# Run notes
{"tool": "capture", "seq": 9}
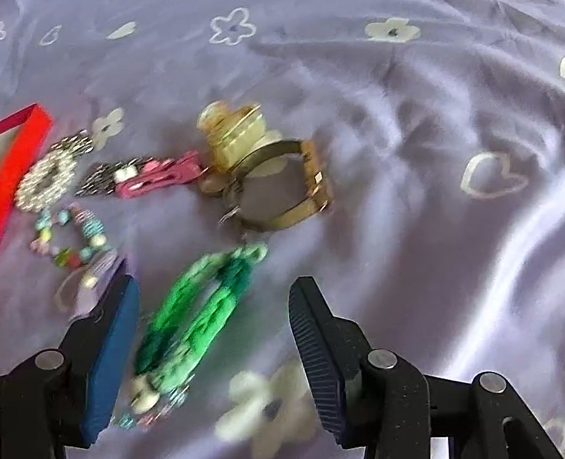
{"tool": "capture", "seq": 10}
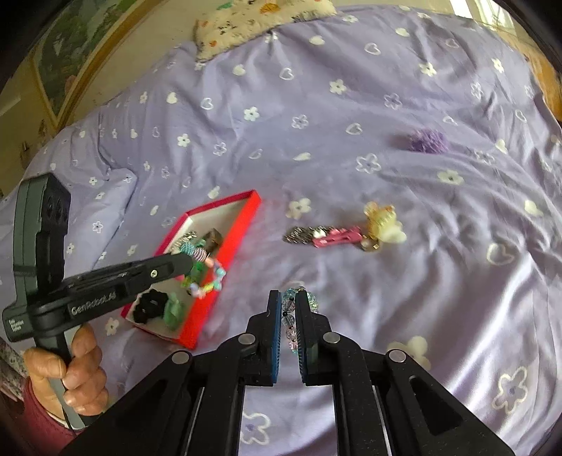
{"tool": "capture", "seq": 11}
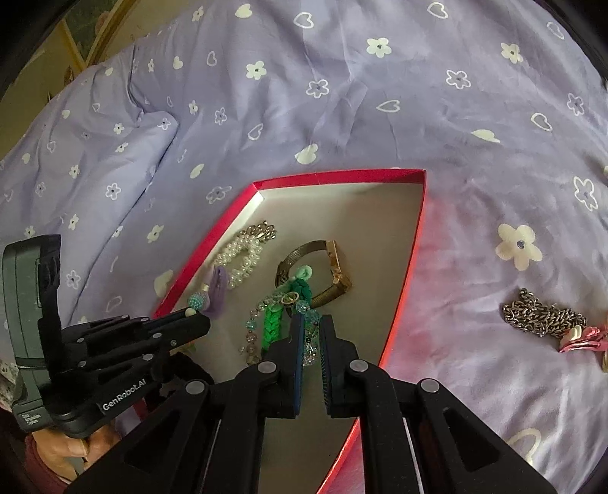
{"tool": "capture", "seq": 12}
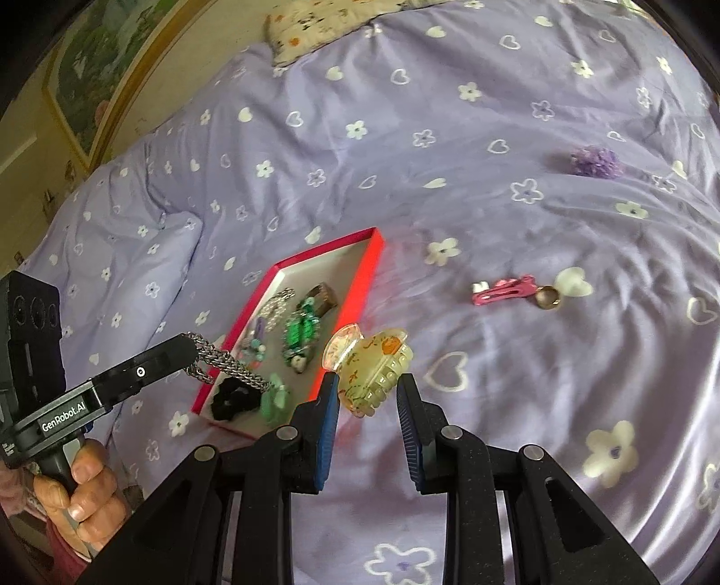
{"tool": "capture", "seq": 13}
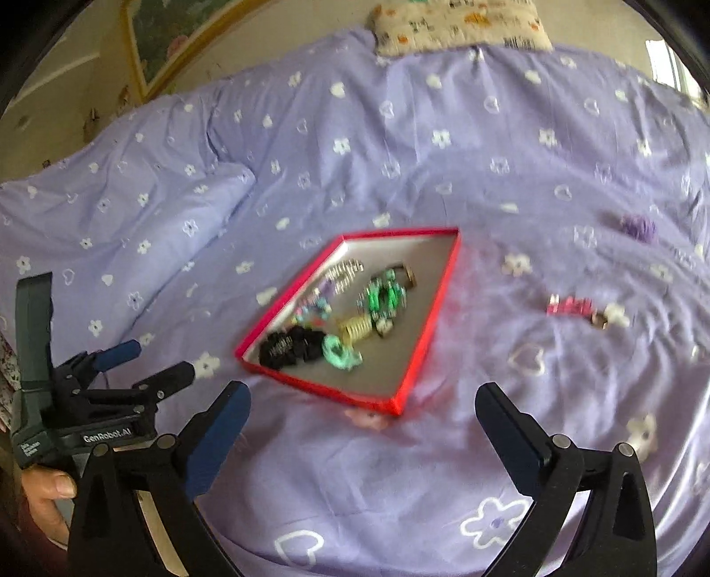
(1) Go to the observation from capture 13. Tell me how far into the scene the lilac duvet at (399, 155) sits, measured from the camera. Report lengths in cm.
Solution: 55.2 centimetres
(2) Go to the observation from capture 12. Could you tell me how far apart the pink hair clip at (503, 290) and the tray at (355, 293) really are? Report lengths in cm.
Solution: 14.7 centimetres
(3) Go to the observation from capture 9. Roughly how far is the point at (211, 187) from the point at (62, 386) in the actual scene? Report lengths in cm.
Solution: 17.6 centimetres
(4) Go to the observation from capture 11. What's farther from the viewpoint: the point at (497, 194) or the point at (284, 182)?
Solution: the point at (284, 182)
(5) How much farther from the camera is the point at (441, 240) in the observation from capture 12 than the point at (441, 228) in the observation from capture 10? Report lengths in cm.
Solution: 10.4 centimetres
